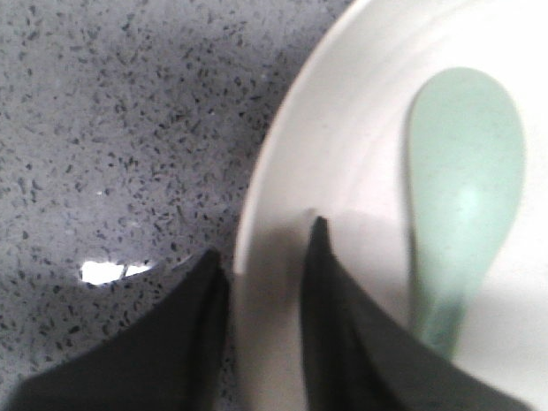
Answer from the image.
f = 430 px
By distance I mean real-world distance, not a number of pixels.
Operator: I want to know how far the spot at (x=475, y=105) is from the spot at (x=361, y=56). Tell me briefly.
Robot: Somewhere around 44mm.
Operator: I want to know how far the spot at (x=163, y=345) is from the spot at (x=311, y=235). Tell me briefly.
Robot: Somewhere around 54mm.
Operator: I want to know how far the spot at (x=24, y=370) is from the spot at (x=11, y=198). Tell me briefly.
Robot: Somewhere around 52mm.
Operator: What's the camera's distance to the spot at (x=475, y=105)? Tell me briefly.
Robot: 137mm, roughly.
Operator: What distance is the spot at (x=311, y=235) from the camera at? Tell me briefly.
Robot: Its depth is about 117mm.
